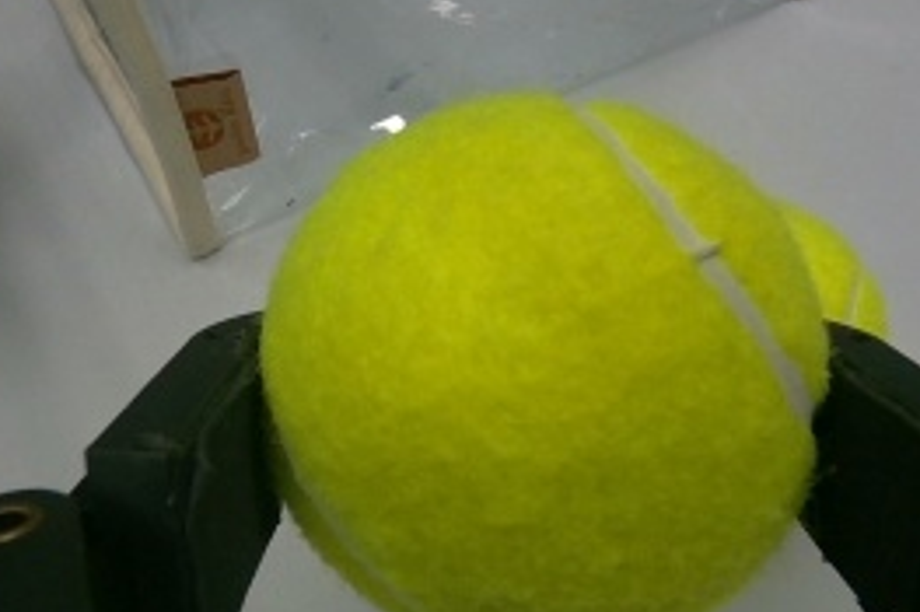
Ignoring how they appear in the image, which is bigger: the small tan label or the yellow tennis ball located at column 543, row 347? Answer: yellow tennis ball
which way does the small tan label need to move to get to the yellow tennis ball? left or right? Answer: right
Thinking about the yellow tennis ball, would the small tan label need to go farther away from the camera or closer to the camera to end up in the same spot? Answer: closer
